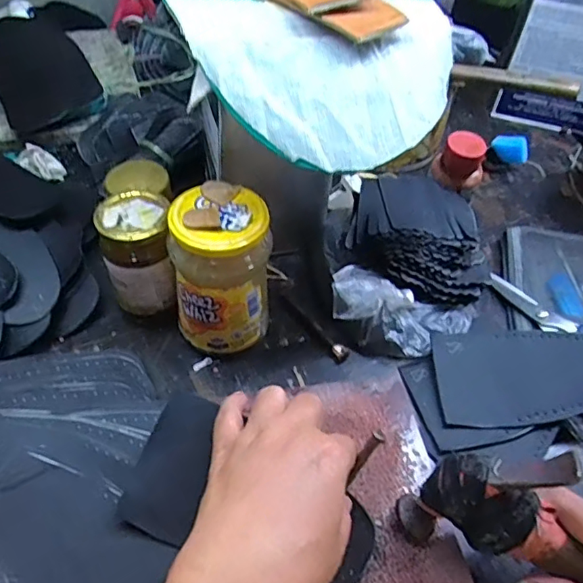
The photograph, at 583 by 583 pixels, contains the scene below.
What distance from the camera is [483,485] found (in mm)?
304

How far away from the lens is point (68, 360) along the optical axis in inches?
17.15

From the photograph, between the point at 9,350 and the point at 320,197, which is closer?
the point at 9,350

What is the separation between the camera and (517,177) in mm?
667

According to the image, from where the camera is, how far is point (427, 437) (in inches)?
16.59

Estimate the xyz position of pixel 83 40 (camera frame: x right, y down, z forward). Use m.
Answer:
(-0.308, -0.372, 0.797)

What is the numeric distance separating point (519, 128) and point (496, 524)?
0.609 m

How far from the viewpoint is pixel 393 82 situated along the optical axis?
1.190 feet

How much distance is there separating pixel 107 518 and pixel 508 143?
1.998 feet

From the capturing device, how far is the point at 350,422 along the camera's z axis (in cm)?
41.0

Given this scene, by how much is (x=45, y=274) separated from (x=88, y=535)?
0.239m

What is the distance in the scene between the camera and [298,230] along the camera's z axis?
1.708ft

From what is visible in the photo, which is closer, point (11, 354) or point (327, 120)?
point (327, 120)

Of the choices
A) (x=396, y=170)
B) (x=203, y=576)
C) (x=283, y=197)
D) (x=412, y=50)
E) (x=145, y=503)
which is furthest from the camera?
(x=396, y=170)

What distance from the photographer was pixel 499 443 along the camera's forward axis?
1.358ft

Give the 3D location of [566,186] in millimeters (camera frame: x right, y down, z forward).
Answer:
(339, -130, 664)

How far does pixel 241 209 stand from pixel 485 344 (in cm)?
24.1

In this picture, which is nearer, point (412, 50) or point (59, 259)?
point (412, 50)

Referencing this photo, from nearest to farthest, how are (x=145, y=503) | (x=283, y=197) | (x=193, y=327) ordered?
(x=145, y=503) → (x=193, y=327) → (x=283, y=197)

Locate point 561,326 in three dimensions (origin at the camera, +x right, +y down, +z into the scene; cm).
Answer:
(24.3, 3.1, 48.4)

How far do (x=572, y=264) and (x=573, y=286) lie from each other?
0.102 ft

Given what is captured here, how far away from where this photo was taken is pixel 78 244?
0.504m

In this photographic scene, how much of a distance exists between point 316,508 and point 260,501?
2.7cm
